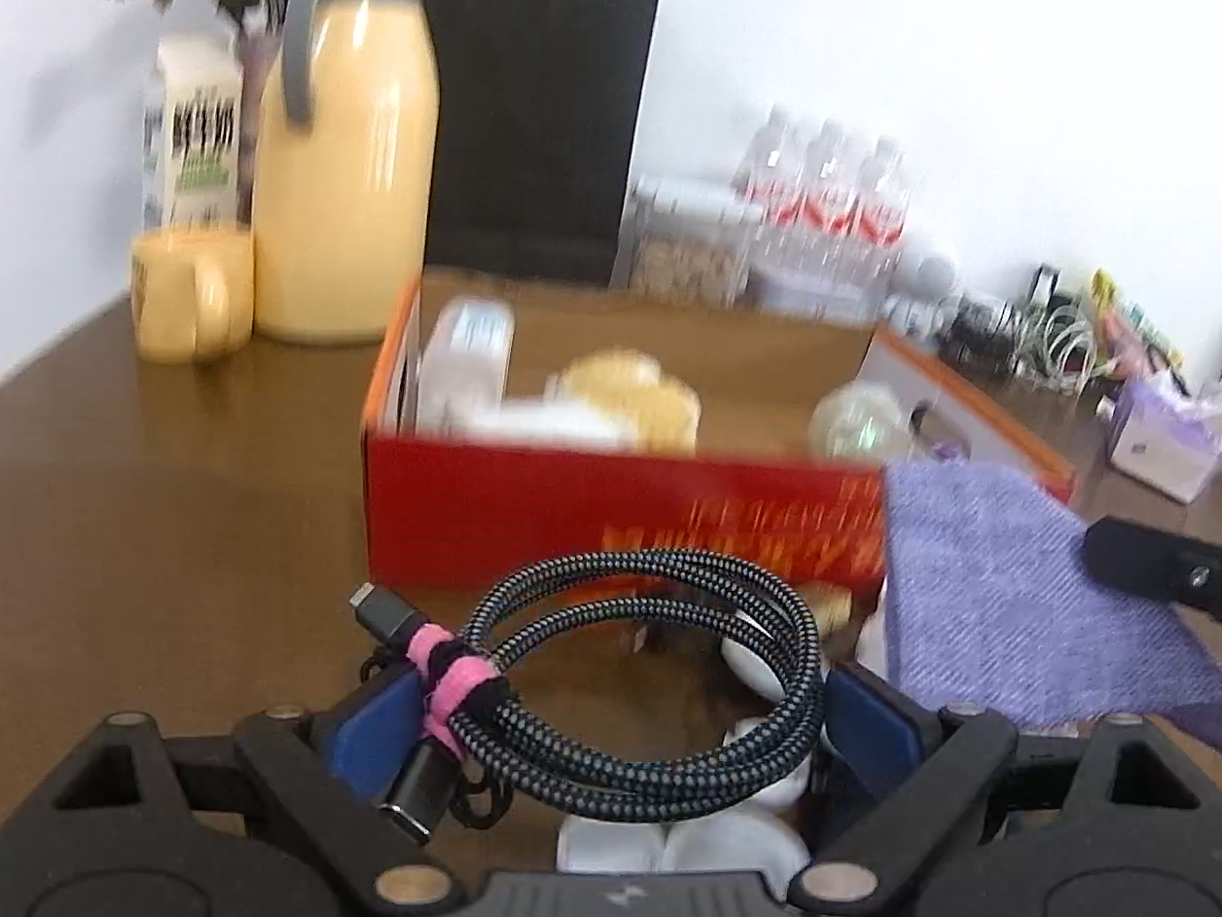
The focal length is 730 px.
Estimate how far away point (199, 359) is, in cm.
43.4
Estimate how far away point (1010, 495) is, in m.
0.207
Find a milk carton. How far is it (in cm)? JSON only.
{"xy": [193, 87], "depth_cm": 44.4}
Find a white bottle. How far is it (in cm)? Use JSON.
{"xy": [463, 372], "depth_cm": 33.7}
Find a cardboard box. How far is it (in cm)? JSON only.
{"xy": [451, 513], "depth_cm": 25.7}
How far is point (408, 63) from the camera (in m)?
0.438
